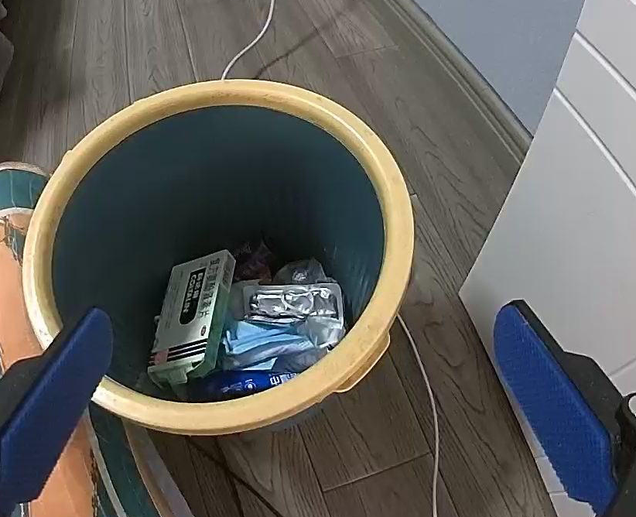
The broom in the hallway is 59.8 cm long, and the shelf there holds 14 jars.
distance camera the silvery blister pack at column 294, row 304
Use a full sentence.
From the viewpoint of this photo, the silvery blister pack at column 294, row 304 is 17.9 inches away.
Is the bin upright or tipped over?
The bin is standing upright.
What is the true 3D distance from the blue wrapper at column 263, row 347 to pixel column 71, row 1? Use a full sentence.
The 3D distance between the blue wrapper at column 263, row 347 and pixel column 71, row 1 comes to 40.4 inches.
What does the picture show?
A round bin with a yellowish rim and some rubbish inside stands on a wood-look floor, with blue gripper fingers at the photo's edges.
Tell me if pixel column 77, row 7 is nearer to the camera than 20 inches.
No
Report the depth value at the wooden floor at column 124, row 14. Use a full sentence.
In this image, the depth of the wooden floor at column 124, row 14 is roughly 34.3 inches.
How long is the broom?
The broom is 59.8 cm long.
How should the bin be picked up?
Grip the rim and keep it level.
